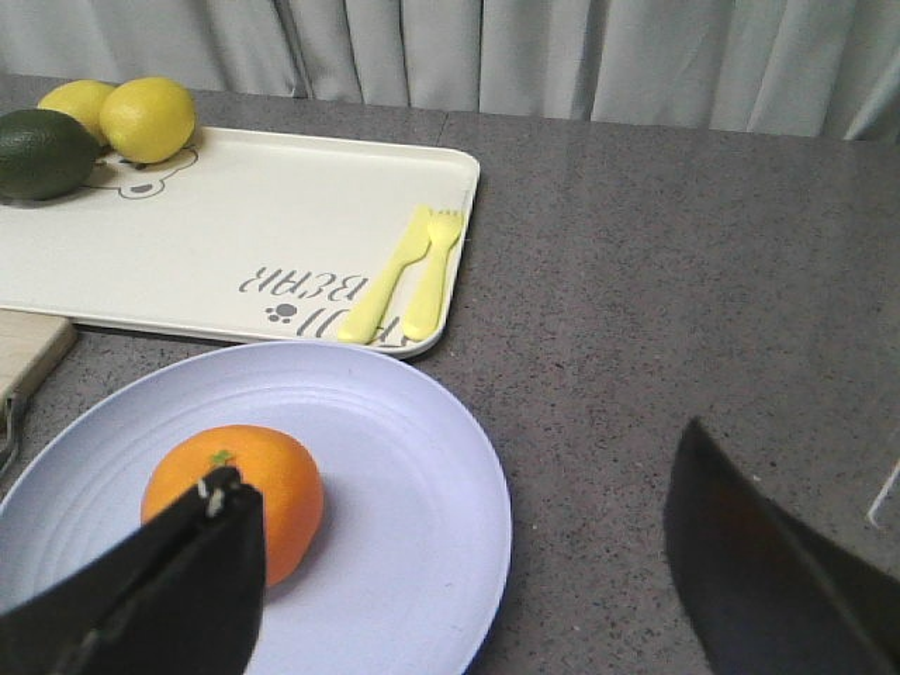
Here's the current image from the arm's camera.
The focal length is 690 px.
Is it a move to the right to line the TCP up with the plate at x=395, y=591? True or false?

False

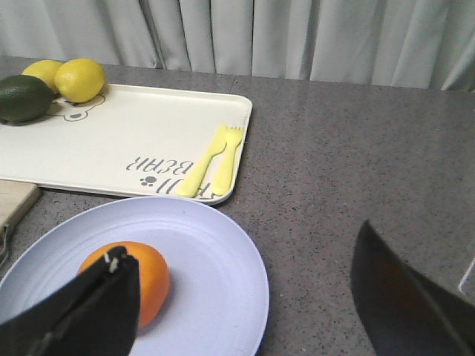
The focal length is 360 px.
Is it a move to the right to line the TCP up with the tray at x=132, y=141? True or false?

False

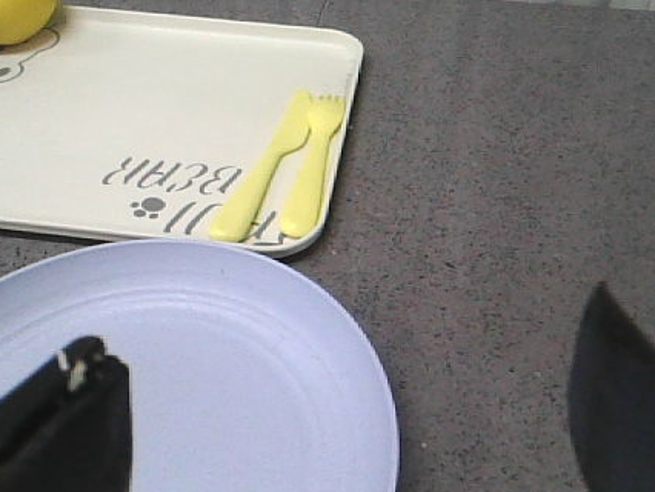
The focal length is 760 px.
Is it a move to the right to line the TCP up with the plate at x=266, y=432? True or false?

False

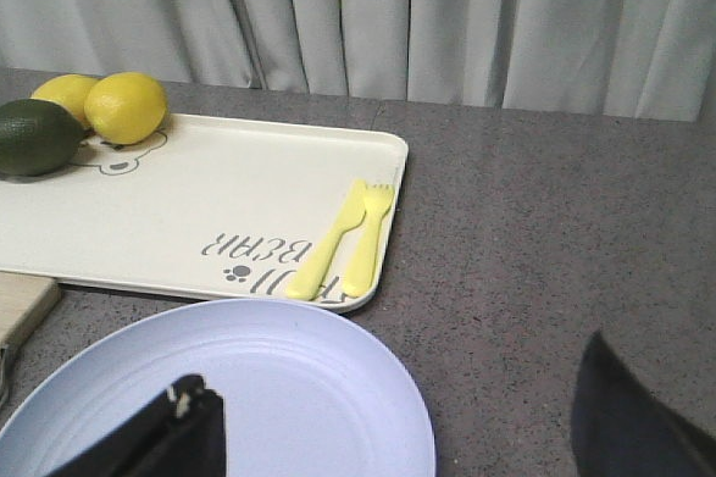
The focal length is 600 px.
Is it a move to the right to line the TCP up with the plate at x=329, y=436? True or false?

False

